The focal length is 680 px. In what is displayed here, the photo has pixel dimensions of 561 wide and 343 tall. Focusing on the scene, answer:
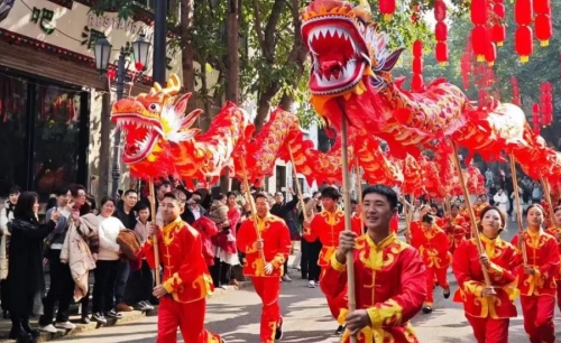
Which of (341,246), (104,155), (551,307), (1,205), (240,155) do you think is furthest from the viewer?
(104,155)

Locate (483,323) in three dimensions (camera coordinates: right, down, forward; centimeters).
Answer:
(177, 133, 589)

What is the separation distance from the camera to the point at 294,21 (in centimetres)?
1423

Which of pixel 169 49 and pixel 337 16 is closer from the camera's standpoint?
pixel 337 16

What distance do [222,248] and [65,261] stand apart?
14.5 ft

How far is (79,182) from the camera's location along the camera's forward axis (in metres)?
14.9

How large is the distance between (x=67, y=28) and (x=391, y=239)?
37.4 ft

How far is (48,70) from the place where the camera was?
528 inches

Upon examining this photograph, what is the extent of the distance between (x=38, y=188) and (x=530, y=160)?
947 cm

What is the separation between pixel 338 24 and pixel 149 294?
7.57 meters

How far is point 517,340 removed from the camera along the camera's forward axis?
827cm

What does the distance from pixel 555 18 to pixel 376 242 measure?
32327 millimetres

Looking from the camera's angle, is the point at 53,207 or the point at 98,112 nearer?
the point at 53,207

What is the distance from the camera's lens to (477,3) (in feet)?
35.6

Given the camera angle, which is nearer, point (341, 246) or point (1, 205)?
point (341, 246)

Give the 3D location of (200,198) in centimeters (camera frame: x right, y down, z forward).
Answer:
(-143, 49, 1206)

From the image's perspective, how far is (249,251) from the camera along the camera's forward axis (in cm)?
828

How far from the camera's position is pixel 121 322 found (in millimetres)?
9376

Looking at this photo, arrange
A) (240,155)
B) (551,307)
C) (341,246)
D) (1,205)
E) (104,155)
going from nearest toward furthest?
(341,246) < (551,307) < (240,155) < (1,205) < (104,155)

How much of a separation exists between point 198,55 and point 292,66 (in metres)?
2.24

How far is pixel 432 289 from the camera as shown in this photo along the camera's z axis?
1101cm

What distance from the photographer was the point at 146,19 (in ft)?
53.0

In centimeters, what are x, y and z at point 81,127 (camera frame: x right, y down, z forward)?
(-438, -97, 1489)
